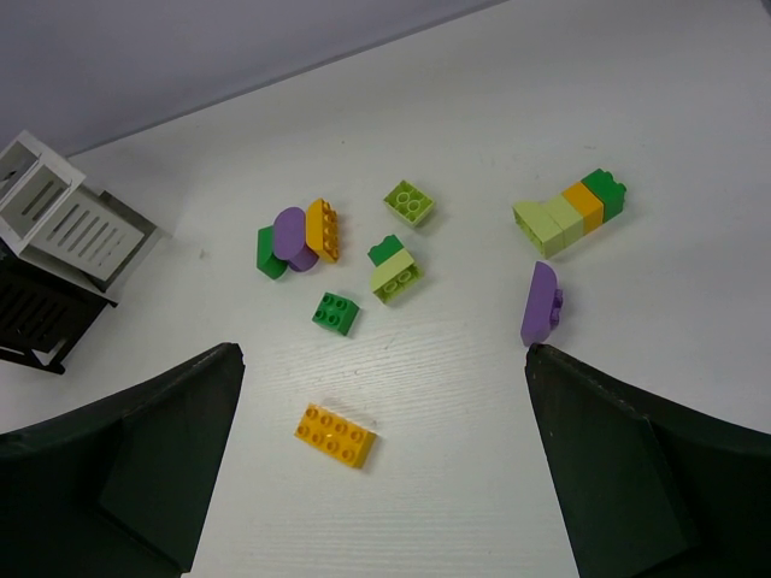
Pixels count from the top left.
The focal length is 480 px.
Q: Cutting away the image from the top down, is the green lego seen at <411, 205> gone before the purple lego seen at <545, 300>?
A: yes
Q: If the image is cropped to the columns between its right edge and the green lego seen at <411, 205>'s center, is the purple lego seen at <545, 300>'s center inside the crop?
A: yes
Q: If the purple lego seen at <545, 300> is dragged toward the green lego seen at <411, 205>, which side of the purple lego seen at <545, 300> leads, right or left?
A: left
